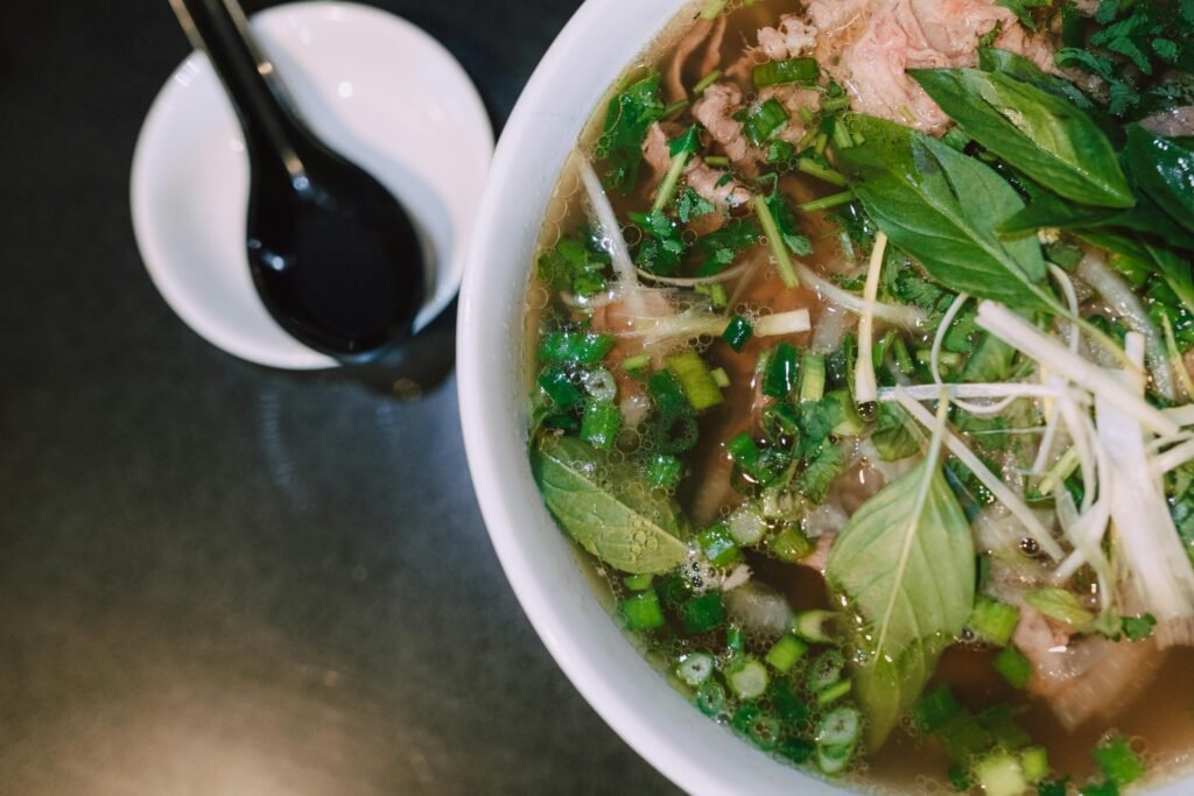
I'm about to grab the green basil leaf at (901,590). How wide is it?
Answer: About 1.1 inches.
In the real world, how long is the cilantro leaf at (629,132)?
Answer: About 0.9 inches.
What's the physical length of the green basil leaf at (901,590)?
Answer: About 2.1 inches.
